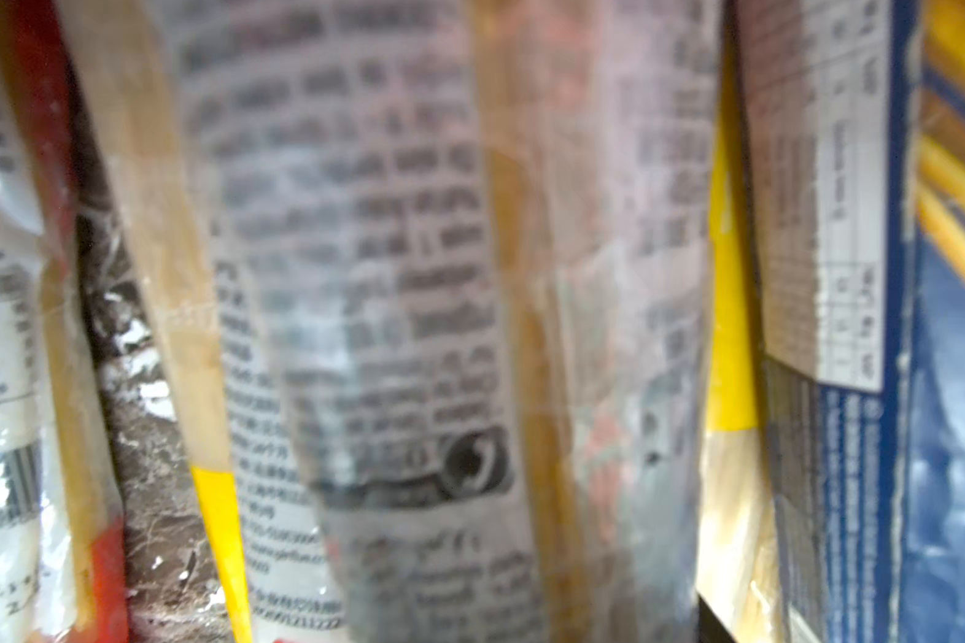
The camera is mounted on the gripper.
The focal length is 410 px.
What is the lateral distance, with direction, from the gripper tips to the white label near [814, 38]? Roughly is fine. Right: 4 cm
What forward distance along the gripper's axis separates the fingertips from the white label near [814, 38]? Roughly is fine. About 1 cm
